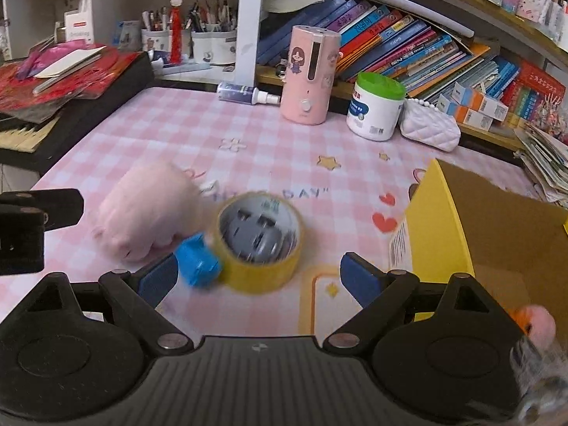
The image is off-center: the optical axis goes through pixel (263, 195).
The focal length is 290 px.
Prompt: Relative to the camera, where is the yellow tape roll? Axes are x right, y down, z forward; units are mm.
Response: (6, 69, 230)

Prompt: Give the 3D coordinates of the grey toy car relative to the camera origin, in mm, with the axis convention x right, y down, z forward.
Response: (0, 40, 243)

